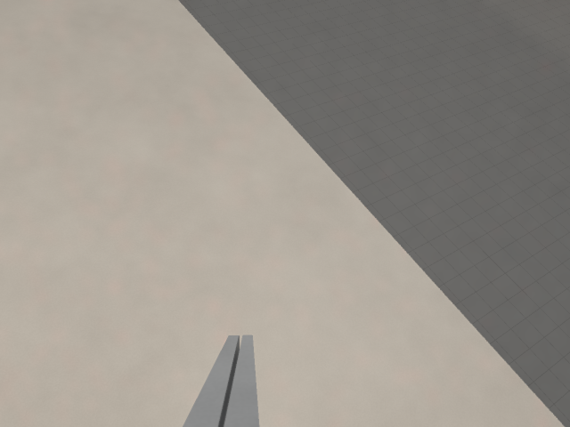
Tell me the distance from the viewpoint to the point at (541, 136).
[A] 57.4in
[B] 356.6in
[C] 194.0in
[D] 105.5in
A
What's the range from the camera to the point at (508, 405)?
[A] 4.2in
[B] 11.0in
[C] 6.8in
B
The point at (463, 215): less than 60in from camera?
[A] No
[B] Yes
B
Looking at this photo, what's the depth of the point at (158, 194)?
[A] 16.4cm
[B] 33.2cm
B
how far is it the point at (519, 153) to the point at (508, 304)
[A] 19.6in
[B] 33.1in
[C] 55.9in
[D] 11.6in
A
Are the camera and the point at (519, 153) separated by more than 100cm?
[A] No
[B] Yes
B
